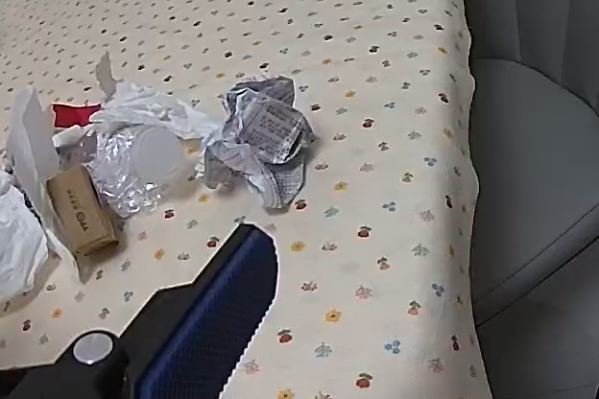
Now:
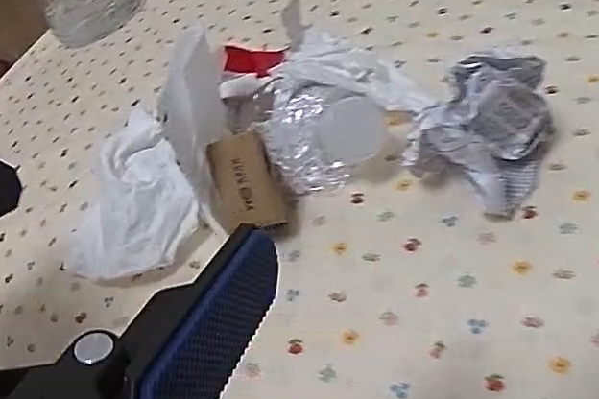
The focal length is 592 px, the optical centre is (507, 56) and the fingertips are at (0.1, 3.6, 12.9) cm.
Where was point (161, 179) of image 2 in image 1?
[15, 219]
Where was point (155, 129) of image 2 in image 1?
[6, 178]
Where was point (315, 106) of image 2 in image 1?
[127, 142]
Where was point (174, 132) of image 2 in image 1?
[20, 177]
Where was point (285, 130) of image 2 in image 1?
[107, 166]
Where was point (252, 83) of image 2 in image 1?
[78, 132]
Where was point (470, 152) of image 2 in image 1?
[244, 159]
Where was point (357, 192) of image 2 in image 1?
[169, 208]
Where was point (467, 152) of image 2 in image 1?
[241, 159]
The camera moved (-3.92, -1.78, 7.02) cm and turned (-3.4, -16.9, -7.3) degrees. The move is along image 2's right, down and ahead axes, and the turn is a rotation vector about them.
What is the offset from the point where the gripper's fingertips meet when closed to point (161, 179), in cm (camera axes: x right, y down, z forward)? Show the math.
Same point in image 1: (15, 219)
Lens distortion: too large to triangulate
Depth by eye ≈ 28.1 cm
Right of the camera ≈ -19.0 cm
Down from the camera ≈ 6.8 cm
From the fingertips = (right, down, depth) - fingertips = (-19.0, 6.8, 28.1) - (0.1, 3.6, 12.9) = (-19.1, 3.2, 15.2) cm
Would the fingertips close on that exact spot? no
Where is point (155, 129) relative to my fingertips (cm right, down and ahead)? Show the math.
Same point in image 1: (6, 178)
Lens distortion: too large to triangulate
Depth by eye ≈ 30.1 cm
Right of the camera ≈ -20.6 cm
Down from the camera ≈ 4.2 cm
From the fingertips = (right, down, depth) - fingertips = (-20.6, 4.2, 30.1) - (0.1, 3.6, 12.9) = (-20.7, 0.6, 17.2) cm
Would the fingertips close on that exact spot? no
